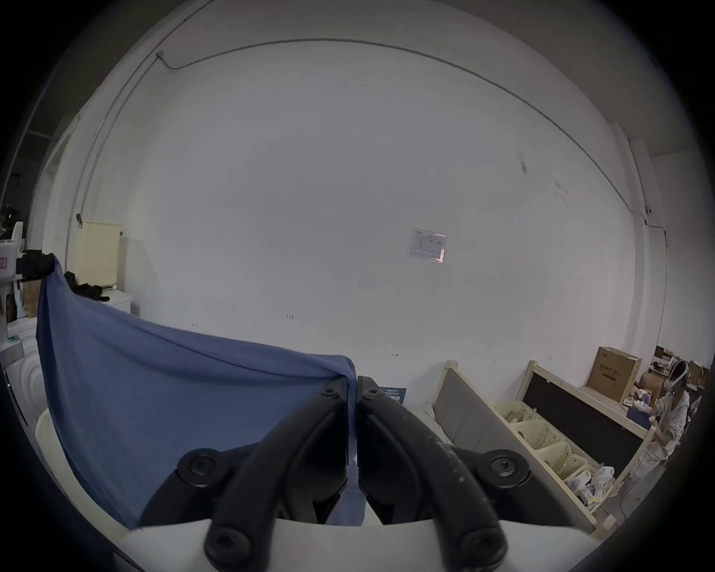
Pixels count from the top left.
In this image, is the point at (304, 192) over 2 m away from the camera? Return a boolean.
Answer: false
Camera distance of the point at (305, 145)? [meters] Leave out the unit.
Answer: 1.004
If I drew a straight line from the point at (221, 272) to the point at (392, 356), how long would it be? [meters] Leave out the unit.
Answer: 1.087
